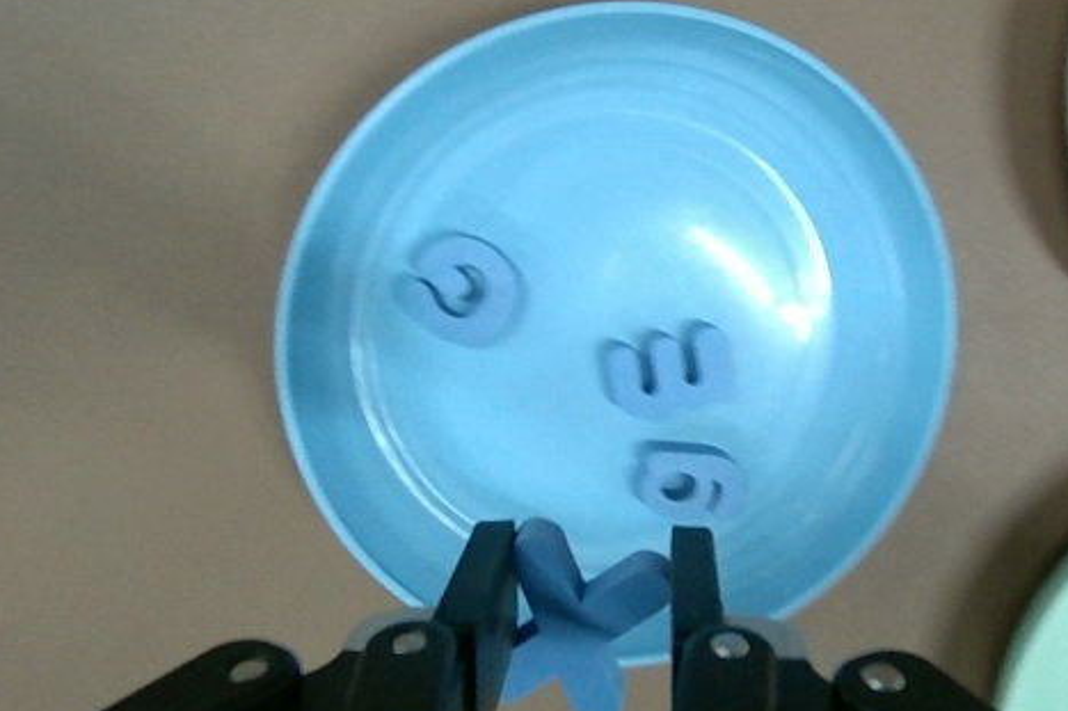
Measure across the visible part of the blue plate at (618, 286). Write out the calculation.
Real size ≈ 19.4 cm
Edges: (283, 293), (955, 318)
Size in pixels = √((955 - 283)² + (318 - 293)²) = 672 px
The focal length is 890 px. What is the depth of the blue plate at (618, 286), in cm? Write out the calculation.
Depth = focal length × real size / size in pixels = 890 × 19.4 / 672 = 25.7 cm
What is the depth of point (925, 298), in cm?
27.3
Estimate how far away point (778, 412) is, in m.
0.288
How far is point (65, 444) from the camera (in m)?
0.259
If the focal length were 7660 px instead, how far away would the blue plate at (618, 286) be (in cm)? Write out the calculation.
Depth = focal length × real size / size in pixels = 7660 × 19.4 / 672 = 221.1 cm
